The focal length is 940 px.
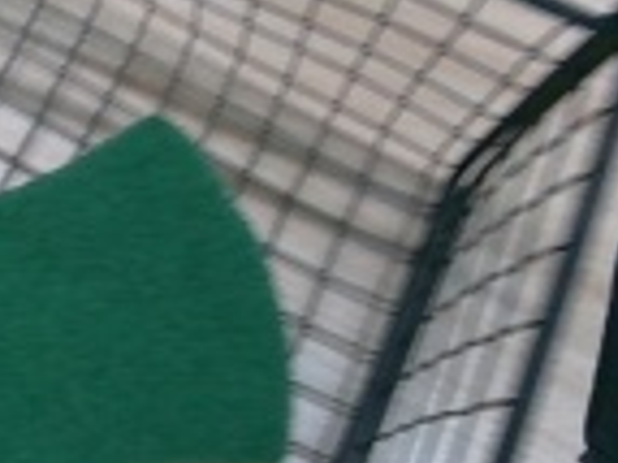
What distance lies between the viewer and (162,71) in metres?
0.227

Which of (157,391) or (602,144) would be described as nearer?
(602,144)

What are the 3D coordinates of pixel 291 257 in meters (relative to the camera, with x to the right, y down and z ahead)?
(-0.005, 0.006, 0.219)

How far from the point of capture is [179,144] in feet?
0.633

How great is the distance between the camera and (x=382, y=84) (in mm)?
237

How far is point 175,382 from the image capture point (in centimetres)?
17.9

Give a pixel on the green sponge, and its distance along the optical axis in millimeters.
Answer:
(32, 339), 175 millimeters

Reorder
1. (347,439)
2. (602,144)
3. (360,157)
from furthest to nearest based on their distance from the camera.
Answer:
1. (360,157)
2. (347,439)
3. (602,144)

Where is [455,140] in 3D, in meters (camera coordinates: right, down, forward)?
(0.034, -0.022, 0.237)

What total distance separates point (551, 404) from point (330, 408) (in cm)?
4.9

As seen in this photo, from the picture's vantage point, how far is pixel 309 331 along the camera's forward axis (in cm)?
21.4

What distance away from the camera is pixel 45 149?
0.704 feet

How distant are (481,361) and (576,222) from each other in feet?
0.253

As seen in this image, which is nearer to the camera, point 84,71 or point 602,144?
point 602,144

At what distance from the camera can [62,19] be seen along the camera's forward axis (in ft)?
0.741

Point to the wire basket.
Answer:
[576, 45]

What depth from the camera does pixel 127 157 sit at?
0.623ft

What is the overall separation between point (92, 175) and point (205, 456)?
0.196 feet
